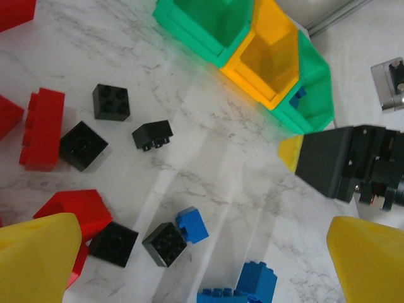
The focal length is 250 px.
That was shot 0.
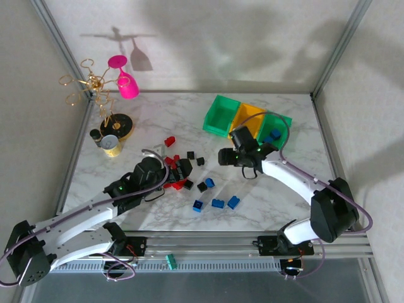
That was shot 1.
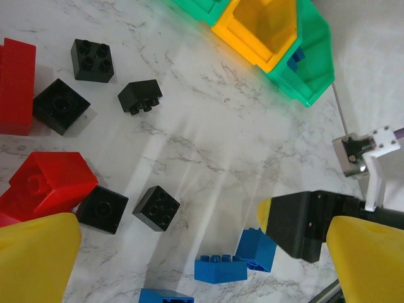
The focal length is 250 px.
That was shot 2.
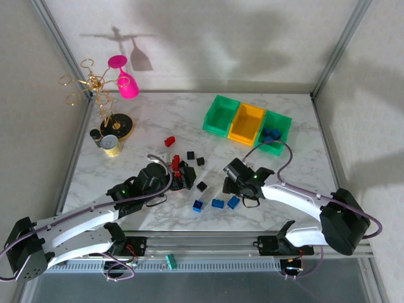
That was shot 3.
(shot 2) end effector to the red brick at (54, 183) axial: 0.055 m
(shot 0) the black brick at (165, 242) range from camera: 0.241 m
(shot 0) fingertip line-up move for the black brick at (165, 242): 0.038 m left, then 0.124 m down
